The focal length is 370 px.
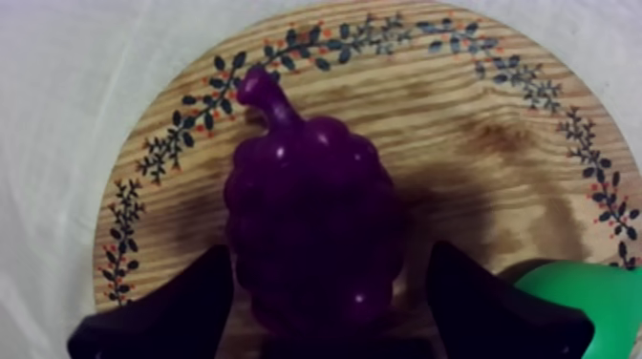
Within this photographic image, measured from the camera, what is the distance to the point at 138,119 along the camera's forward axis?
0.626ft

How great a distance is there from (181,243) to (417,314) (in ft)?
0.41

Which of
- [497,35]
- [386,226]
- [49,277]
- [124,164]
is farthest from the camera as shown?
[49,277]

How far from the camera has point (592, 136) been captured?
15.0cm

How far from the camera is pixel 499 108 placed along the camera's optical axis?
160mm

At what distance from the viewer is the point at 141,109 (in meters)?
0.19

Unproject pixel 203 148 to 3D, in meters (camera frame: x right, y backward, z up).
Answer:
(-0.058, -0.177, 0.017)

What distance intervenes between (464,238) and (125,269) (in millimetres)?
181

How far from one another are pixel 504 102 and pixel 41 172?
28.6 centimetres

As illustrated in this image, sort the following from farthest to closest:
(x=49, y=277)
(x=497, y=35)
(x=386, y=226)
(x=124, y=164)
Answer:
(x=49, y=277), (x=124, y=164), (x=497, y=35), (x=386, y=226)

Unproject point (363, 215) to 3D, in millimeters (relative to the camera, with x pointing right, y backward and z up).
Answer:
(14, -116, -10)

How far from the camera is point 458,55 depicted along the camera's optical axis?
160 mm

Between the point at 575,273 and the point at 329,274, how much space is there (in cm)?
10.5

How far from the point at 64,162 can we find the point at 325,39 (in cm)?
18.1

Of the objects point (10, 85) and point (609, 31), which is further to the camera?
point (10, 85)

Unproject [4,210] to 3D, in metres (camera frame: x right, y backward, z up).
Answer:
(-0.245, -0.207, -0.022)

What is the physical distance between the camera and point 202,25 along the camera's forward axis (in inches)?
7.36

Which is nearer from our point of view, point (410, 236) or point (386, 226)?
point (386, 226)

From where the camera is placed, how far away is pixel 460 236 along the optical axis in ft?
0.55

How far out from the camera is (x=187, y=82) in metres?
0.17

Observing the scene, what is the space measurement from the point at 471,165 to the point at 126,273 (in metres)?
0.19

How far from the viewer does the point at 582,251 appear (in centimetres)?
15.6

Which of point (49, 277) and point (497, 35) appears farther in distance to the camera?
point (49, 277)
